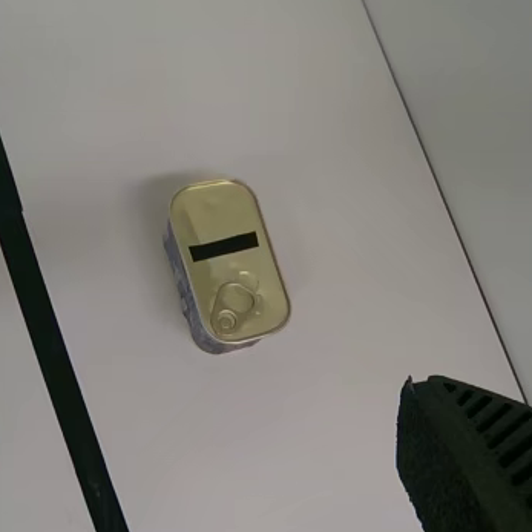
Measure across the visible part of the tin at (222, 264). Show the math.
Actual size ~ 10.4 cm
Edge pixels: (195, 183), (249, 346)
Apparent size = sqrt((249 - 195)**2 + (346 - 183)**2) = 172 px
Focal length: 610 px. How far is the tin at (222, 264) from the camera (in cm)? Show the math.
Depth = focal length * actual size / apparent size = 610 * 10.4 / 172 = 36.9 cm
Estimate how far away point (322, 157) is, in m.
0.445
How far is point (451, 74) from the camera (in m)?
0.423
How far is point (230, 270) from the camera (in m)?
0.361
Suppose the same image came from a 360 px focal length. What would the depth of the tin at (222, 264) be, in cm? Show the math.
Depth = focal length * actual size / apparent size = 360 * 10.4 / 172 = 21.8 cm
